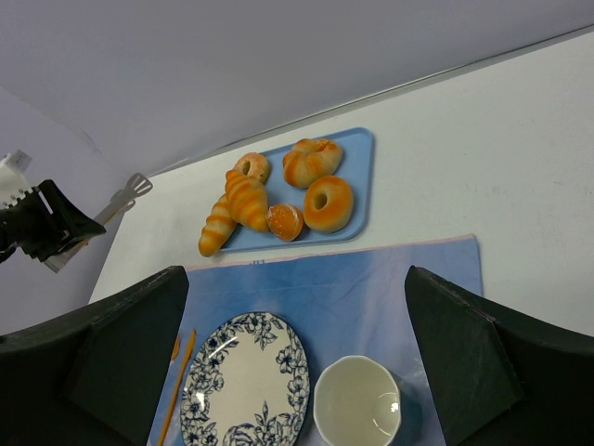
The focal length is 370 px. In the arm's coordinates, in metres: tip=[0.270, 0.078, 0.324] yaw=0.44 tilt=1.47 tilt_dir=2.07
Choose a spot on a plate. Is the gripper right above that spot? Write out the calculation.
Plate: at (246, 389)
Where the gripper would land: (453, 390)
Gap right in the picture ~ -0.269 m
Gap up in the picture ~ 0.024 m
Picture right, in the arm's axes = (cos(yaw), sin(yaw)) = (cos(0.44), sin(0.44)) = (0.905, 0.426)
Picture up, in the arm's axes = (-sin(yaw), cos(yaw)) = (-0.426, 0.905)
Move = gap right * picture right + gap up * picture up = -0.269 * (0.905, 0.426) + 0.024 * (-0.426, 0.905) = (-0.254, -0.093) m
Goal = tip + move = (0.270, 0.078) + (-0.254, -0.093) = (0.016, -0.015) m
Distance to move = sqrt((-0.254)**2 + (-0.093)**2) = 0.270 m
Lined up (within 0.02 m)? 0.270 >= 0.02, so no
